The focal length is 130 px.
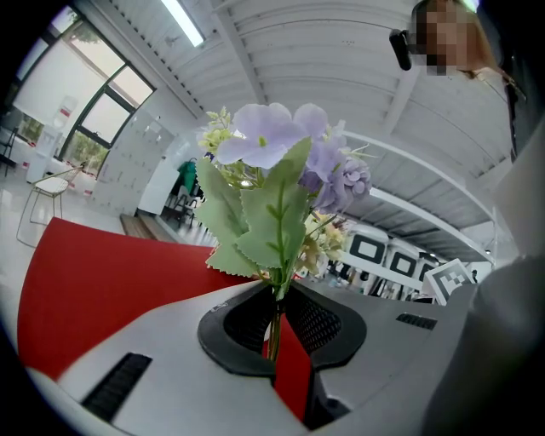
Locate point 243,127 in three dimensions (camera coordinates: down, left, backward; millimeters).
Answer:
(-70, 25, -88)

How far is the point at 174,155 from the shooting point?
2270 mm

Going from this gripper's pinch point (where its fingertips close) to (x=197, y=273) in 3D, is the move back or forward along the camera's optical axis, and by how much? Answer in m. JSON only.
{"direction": "forward", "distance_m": 0.234}

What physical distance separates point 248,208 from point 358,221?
1392mm

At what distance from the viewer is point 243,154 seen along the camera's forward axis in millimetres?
89

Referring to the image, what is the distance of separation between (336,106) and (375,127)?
61.1 centimetres

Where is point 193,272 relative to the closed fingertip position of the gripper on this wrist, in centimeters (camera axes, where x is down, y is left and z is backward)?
(11.8, 25.9, -22.6)

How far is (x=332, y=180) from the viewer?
102 millimetres

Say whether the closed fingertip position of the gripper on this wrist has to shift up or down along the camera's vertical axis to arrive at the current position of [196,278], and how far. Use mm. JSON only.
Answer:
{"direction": "down", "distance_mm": 125}

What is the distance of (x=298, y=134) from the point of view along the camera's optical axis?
9.0cm

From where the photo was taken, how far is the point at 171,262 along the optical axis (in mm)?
318

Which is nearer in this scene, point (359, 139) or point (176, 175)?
point (359, 139)

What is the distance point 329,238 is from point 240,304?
0.272 metres

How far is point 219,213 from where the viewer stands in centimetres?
9.2

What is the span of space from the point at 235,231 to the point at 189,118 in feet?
12.053

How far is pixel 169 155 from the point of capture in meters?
2.127

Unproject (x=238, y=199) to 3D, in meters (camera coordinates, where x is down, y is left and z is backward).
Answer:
(-0.013, 0.027, -0.092)

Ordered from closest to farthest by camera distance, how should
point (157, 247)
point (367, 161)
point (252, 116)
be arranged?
point (252, 116), point (157, 247), point (367, 161)

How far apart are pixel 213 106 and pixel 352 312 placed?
136.33 inches

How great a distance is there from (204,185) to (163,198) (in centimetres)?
312.1

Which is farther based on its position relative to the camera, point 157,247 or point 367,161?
point 367,161

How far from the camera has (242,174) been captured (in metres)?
0.097

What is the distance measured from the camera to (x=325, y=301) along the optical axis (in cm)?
6.6

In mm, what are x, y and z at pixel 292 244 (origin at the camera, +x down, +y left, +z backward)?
(20, -12, -89)

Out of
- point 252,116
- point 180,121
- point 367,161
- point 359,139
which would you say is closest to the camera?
point 252,116

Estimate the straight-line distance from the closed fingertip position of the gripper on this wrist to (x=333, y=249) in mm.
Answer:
219

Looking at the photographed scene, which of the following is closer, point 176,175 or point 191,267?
point 191,267
